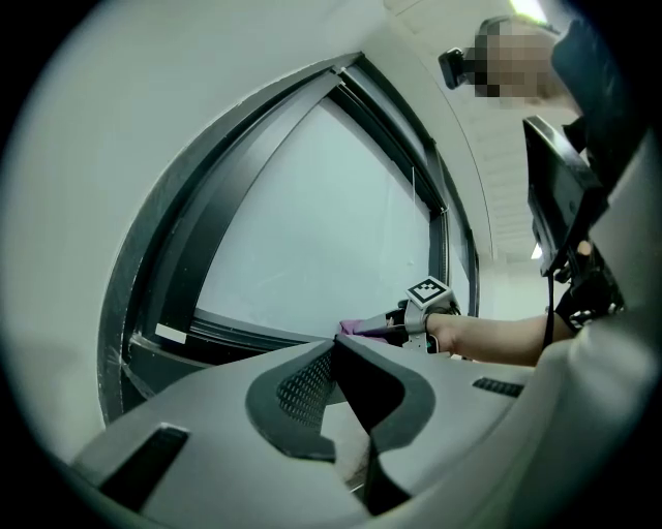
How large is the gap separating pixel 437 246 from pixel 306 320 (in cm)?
78.1

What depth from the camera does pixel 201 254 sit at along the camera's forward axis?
13.5 centimetres

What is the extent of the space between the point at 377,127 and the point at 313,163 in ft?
1.190

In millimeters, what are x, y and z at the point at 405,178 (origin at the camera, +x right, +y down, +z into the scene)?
(365, -430, 679)

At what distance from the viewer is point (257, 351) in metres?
0.170

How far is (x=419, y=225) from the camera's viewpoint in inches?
27.89

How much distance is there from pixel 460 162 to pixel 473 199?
0.621 metres

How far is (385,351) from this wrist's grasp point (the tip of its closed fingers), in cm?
3.6

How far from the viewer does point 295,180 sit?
0.312 metres

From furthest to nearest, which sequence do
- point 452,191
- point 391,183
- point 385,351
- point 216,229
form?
point 452,191 → point 391,183 → point 216,229 → point 385,351

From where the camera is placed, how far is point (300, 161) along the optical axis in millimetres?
323

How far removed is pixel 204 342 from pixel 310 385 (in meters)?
0.143

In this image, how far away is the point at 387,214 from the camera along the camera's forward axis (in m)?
0.526

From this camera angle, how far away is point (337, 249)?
0.367 metres

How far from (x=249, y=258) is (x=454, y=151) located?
1976mm

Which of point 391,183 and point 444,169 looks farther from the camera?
point 444,169

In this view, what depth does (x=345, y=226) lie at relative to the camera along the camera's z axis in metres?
0.392

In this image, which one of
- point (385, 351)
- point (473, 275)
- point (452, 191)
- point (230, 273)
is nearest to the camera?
point (385, 351)

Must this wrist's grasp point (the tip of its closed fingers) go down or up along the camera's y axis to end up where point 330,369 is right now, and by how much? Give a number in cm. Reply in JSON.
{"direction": "down", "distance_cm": 2.0}

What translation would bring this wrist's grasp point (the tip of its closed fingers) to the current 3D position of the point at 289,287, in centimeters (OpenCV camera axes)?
(-9.0, -0.9, 17.5)

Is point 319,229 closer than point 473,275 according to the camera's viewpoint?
Yes

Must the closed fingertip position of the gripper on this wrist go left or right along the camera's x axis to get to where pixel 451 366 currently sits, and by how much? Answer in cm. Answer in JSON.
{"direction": "right", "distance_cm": 5.2}

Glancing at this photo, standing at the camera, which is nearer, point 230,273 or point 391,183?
point 230,273

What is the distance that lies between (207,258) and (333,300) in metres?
0.262

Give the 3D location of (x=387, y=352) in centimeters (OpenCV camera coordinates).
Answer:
(3.2, 5.2, 8.1)

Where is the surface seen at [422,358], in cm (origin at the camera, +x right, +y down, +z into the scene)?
(5.0, 5.3, 7.2)

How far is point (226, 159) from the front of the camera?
0.160 metres
